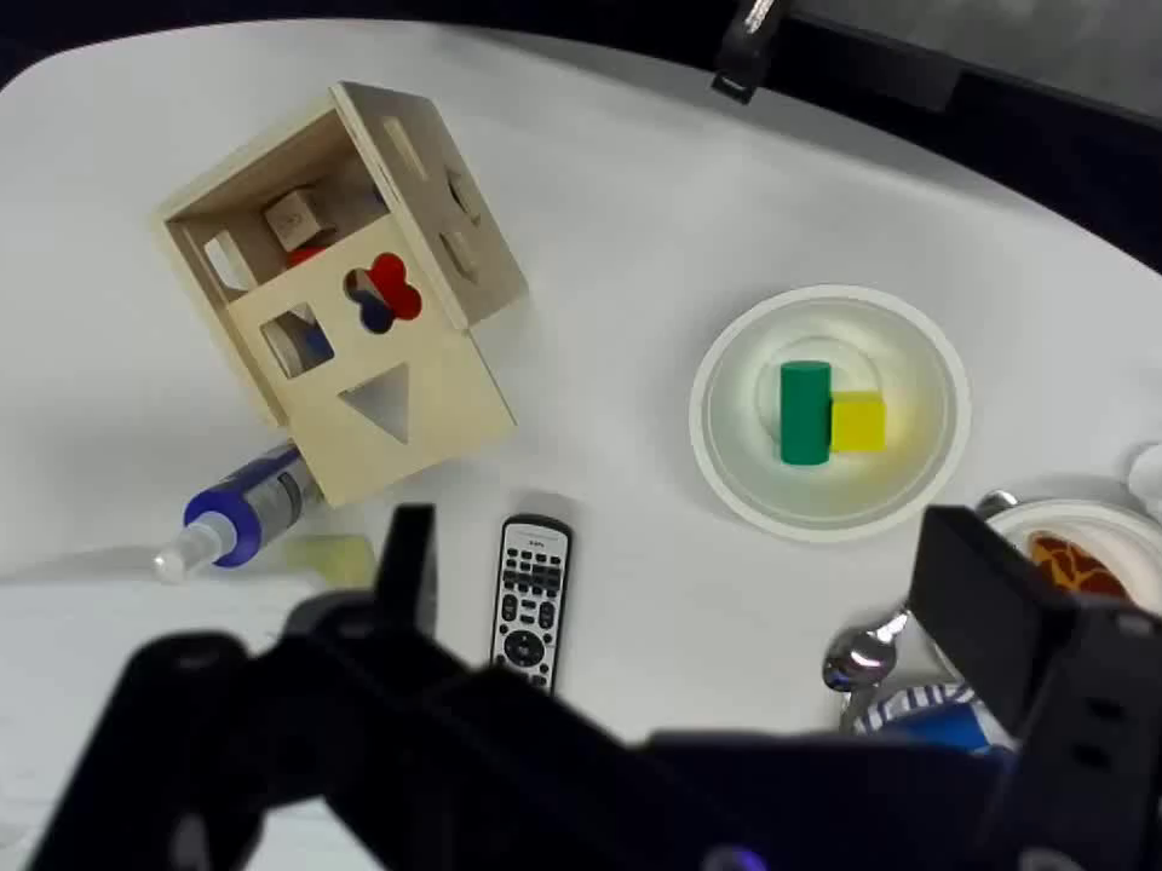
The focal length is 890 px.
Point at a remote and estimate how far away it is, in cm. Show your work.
Pixel: (534, 536)
Edges: (497, 598), (563, 606)
Apparent size = √((563 − 497)² + (606 − 598)²) = 66 px
Actual size ≈ 4.8 cm
Distance from the camera = focal length × actual size / apparent size = 890 × 4.8 / 66 = 64.7 cm
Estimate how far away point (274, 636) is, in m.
0.566
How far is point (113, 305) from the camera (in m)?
0.675
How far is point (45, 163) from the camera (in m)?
0.656
